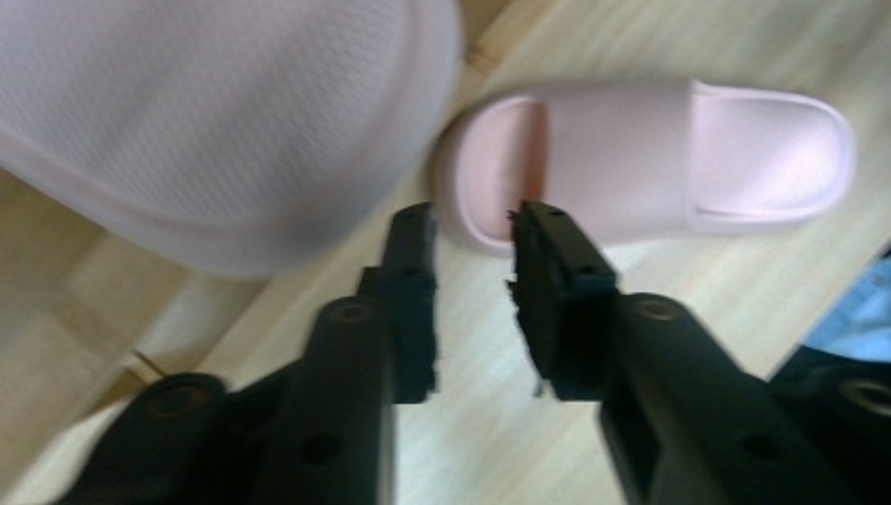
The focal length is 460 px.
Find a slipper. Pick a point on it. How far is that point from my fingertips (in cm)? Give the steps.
Where the fingertips would meet: at (465, 232), depth ≈ 10.8 cm
Slipper: at (660, 158), depth ≈ 23.6 cm
Ahead = object depth - fingertip depth = 23.6 - 10.8 = 12.8 cm
Right of the fingertips ≈ 10.7 cm
Down from the fingertips ≈ -4.4 cm
Straight-line distance = √(ahead² + right² + down²) = √(12.8² + 10.7² + (-4.4)²) = 17.3 cm
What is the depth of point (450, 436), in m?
0.30
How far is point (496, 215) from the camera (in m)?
0.30
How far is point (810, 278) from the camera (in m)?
0.31
